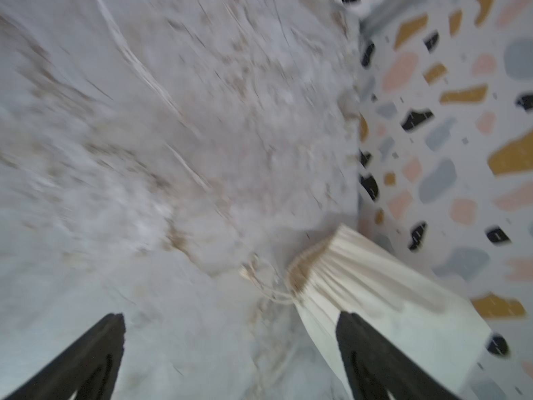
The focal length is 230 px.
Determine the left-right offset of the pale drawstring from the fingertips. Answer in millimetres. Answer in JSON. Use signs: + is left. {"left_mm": -57}
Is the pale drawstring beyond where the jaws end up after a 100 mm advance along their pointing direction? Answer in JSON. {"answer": true}
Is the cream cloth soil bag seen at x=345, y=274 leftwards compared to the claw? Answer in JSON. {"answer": false}
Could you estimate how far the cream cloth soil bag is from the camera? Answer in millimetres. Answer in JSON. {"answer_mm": 262}
